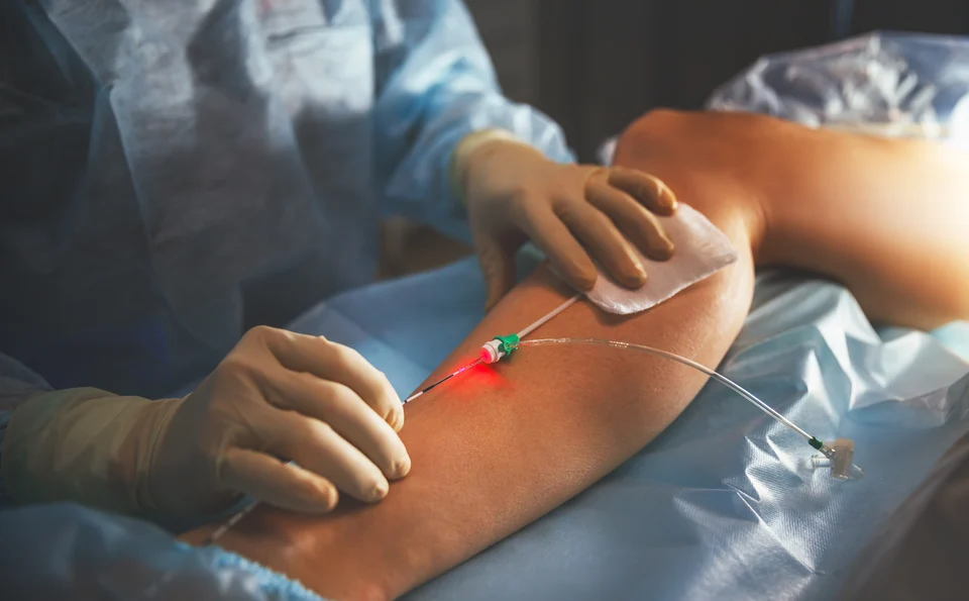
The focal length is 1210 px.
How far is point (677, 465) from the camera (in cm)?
71.2
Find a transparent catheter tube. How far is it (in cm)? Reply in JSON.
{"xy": [830, 451], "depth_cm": 70.0}
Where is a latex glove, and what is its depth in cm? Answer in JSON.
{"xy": [558, 213], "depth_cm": 80.1}
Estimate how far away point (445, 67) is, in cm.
106.4
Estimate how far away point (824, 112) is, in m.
1.068
